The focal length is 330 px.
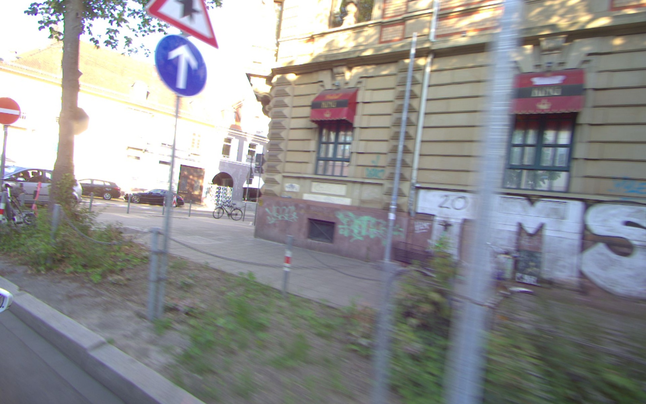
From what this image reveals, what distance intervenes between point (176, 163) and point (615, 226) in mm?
33898

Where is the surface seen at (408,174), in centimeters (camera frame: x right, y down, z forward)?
(199, -83, 788)

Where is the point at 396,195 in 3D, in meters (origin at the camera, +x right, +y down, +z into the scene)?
(1.66, -0.36, 7.65)

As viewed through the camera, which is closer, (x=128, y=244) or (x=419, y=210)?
(x=128, y=244)

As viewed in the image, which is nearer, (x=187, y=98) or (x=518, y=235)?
(x=187, y=98)

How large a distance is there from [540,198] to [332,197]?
15.6 feet

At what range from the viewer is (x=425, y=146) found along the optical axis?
7.86m

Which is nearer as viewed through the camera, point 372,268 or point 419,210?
point 372,268

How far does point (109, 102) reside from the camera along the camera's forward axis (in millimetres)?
29300

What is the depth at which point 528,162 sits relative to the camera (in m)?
6.79

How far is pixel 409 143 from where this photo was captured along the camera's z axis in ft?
25.8

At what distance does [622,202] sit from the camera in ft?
19.5

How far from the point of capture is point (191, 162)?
111ft

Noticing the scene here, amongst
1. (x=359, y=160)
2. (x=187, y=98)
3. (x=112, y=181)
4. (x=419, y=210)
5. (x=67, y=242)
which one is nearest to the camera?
(x=187, y=98)

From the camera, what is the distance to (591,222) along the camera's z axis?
20.3ft

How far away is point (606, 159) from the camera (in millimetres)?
6141

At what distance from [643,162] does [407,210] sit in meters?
4.26

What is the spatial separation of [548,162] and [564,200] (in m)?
0.81

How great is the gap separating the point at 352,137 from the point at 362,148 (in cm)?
54

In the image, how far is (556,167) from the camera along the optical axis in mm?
6590

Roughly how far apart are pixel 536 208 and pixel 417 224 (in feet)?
7.82

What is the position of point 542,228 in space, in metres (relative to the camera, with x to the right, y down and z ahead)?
(4.28, 0.33, 6.50)

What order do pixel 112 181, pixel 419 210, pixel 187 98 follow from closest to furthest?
pixel 187 98 < pixel 419 210 < pixel 112 181
